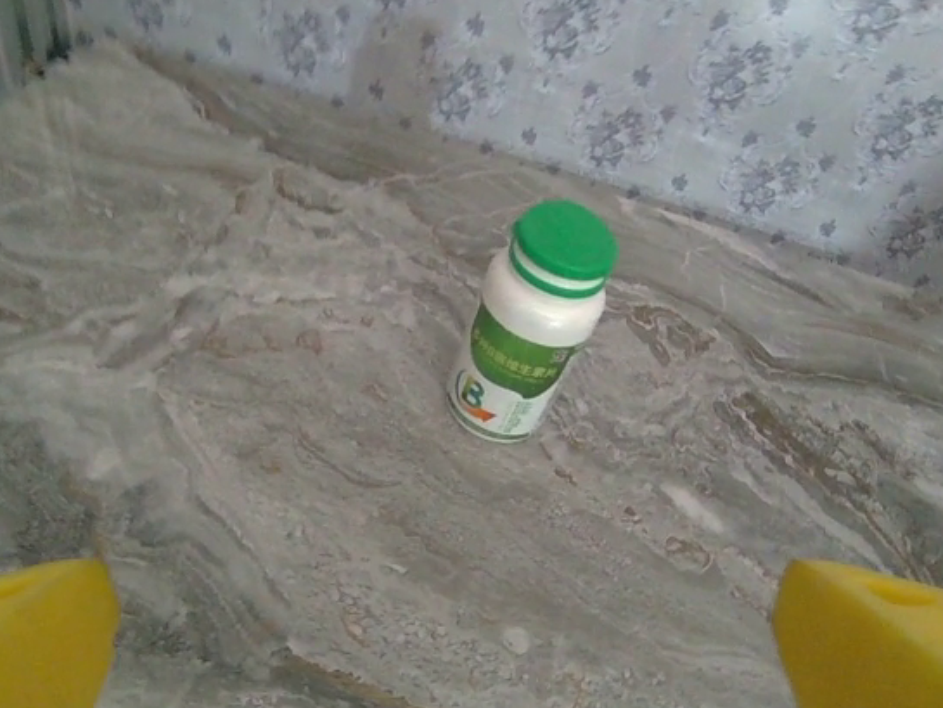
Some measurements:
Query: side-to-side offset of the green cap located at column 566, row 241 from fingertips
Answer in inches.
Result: 1.8 in right
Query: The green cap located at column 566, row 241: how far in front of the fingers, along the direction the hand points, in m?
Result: about 0.181 m
